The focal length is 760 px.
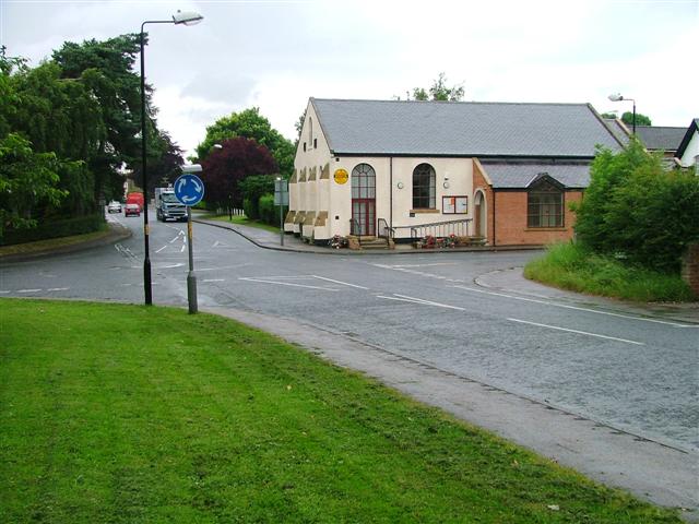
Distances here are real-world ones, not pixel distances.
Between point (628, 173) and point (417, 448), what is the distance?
1958 cm

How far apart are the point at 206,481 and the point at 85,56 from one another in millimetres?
53457

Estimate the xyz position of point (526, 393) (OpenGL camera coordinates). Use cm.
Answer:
(224, -166, -958)

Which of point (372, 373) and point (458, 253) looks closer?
point (372, 373)

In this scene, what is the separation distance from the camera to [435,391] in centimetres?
951

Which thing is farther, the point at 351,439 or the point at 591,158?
the point at 591,158

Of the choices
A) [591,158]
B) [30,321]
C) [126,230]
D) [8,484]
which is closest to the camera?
[8,484]

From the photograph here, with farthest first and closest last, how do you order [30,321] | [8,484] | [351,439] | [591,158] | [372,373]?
[591,158], [30,321], [372,373], [351,439], [8,484]

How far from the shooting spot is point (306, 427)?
7.16m

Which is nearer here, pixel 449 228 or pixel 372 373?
pixel 372 373

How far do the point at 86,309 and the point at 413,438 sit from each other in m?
12.0

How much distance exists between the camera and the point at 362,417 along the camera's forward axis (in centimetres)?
762

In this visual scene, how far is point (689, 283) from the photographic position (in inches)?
775

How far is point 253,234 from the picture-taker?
174ft

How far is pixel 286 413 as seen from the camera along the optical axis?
25.2 ft

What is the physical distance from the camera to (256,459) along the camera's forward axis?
6.20 metres

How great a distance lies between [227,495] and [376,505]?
107 cm

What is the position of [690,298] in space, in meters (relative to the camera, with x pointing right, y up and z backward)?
(8.78, -0.94, -19.50)

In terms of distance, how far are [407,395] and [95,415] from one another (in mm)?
3592

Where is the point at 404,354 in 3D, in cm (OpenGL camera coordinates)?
(90, -151, -1238)

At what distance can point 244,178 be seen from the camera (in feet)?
256

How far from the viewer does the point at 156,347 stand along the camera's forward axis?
38.3 ft

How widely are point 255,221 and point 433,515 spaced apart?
6511cm
